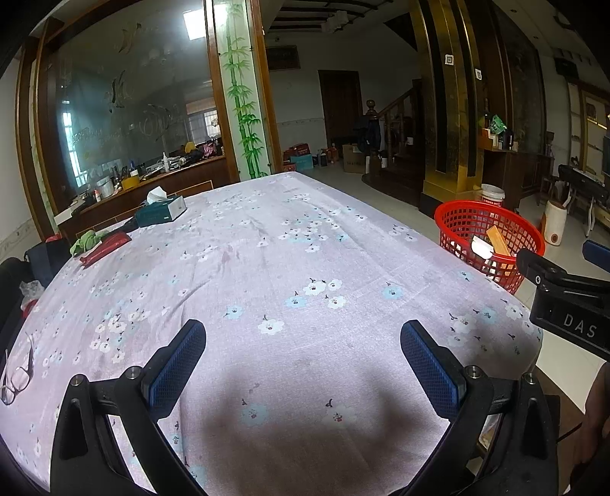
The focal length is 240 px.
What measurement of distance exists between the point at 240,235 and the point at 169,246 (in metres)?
0.164

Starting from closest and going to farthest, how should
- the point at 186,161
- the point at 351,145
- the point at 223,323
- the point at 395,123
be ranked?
the point at 223,323, the point at 186,161, the point at 395,123, the point at 351,145

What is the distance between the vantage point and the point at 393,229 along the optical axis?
0.353m

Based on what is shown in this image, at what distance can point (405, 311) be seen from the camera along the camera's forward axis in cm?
21.4

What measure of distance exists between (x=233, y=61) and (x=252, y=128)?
1.499 feet

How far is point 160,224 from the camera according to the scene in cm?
57.8

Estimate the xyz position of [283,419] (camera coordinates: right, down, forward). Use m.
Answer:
(-0.015, 0.120, 0.139)

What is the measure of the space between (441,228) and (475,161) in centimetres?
203.7

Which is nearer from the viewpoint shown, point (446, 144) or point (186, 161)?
point (186, 161)

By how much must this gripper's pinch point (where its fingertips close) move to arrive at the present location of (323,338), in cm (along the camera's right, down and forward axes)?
(1.8, 4.3, 7.5)

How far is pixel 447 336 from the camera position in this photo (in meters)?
0.173

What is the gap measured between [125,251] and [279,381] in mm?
525

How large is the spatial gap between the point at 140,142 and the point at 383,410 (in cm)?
153.2

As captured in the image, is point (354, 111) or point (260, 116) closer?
point (260, 116)

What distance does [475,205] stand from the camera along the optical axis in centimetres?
36.3

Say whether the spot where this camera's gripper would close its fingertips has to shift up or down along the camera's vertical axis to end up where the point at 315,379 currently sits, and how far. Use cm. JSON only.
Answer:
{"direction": "down", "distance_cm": 6.6}

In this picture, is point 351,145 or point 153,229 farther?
point 351,145

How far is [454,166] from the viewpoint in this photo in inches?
62.96

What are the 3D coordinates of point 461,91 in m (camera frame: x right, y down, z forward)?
(1.260, -1.300, 1.216)

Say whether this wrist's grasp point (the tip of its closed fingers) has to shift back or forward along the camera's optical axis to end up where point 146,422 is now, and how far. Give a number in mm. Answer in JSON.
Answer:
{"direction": "back", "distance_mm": 91}

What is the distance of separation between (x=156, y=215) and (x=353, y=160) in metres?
3.586

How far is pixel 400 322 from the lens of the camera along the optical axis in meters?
0.203

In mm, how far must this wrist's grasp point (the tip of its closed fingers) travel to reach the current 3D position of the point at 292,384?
80

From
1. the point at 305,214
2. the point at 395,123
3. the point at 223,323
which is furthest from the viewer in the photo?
the point at 395,123

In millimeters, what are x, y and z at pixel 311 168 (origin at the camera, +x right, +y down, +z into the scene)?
(140, -1637, 4339)

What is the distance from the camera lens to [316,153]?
4.658m

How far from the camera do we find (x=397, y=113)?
2.754m
